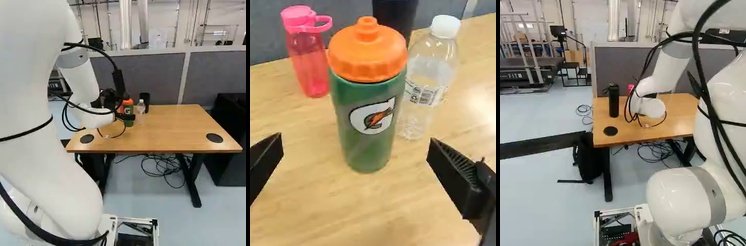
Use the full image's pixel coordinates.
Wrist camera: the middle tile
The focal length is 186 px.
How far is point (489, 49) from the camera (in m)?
0.478
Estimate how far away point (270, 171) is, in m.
0.159
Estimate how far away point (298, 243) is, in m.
0.219
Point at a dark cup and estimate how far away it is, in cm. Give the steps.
Pixel: (395, 9)
Edges: (372, 7), (415, 17)
Apparent size = sqrt((415 - 372)^2 + (17 - 7)^2) = 44 px
True size: about 8.0 cm
Distance = focal length * true size / apparent size = 186 * 8.0 / 44 = 33.8 cm
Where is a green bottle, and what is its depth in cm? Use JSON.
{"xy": [365, 119], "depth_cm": 17.7}
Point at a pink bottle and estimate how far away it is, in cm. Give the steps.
Pixel: (309, 60)
Edges: (304, 5), (320, 96)
Apparent size = sqrt((320 - 304)^2 + (96 - 5)^2) = 92 px
True size: about 16.9 cm
Distance = focal length * true size / apparent size = 186 * 16.9 / 92 = 34.2 cm
